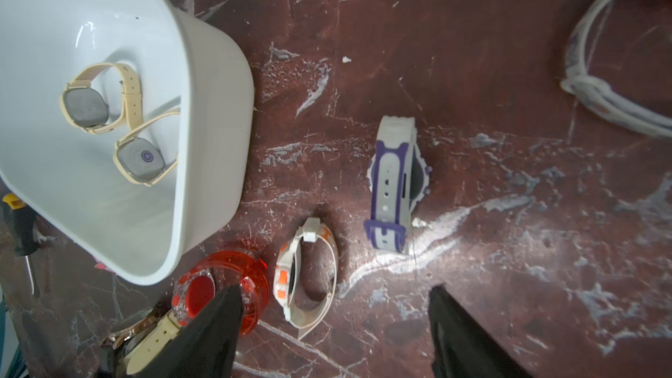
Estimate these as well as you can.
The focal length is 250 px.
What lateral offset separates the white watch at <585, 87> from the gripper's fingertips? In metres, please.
right: 0.101 m
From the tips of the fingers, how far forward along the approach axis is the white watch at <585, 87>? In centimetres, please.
roughly 3.9 cm
